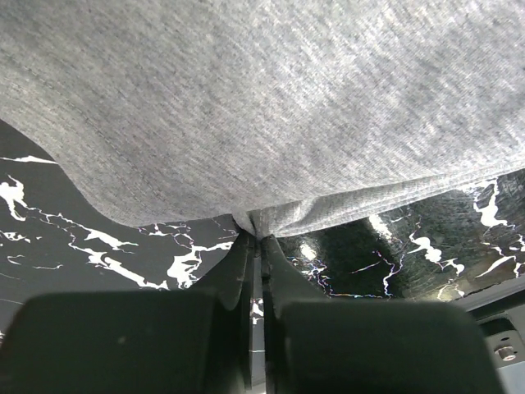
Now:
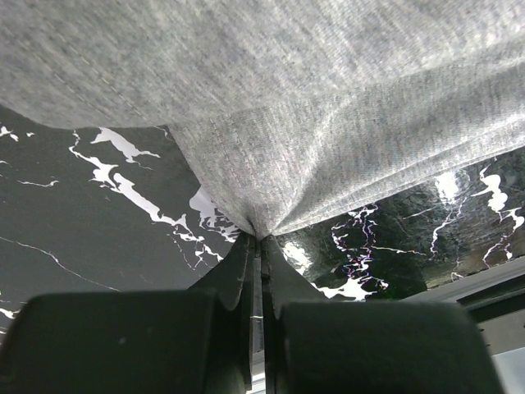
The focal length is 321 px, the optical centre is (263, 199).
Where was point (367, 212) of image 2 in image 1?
[318, 270]
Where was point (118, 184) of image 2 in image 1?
[109, 264]
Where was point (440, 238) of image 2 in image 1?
[390, 284]
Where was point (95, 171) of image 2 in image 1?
[90, 257]
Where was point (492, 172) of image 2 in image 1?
[420, 236]
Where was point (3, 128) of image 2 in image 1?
[19, 235]
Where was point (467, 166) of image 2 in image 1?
[396, 233]
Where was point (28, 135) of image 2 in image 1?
[37, 238]
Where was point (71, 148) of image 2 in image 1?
[70, 243]
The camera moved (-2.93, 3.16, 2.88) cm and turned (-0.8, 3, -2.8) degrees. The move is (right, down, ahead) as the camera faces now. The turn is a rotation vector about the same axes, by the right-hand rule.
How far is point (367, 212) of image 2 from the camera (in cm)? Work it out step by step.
Same point in image 1: (318, 270)
Lens distortion: small
With the camera's turn undone = (318, 270) rotated by (0.8, -3, 2.8) degrees = (297, 267)
Shift in x = 297 - 367 = -70 px
Pixels from centre = 297 - 263 = 34 px
Depth = (focal length × move right - pixels from centre × move ahead) / shift = (321 × (-2.93) - 34 × 2.88) / (-70) = (-940.53 - 97.92) / (-70) = -1038.45 / (-70) = 14.8 cm
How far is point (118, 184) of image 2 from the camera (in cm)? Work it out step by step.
Same point in image 1: (109, 264)
Lens distortion: small
With the camera's turn undone = (109, 264) rotated by (0.8, -3, 2.8) degrees = (85, 253)
Shift in y = 253 - 184 = 69 px
Pixels from centre = 253 - 199 = 54 px
Depth = (focal length × move down - pixels from centre × move ahead) / shift = (321 × 3.16 - 54 × 2.88) / 69 = (1014.36 - 155.52) / 69 = 858.84 / 69 = 12.4 cm
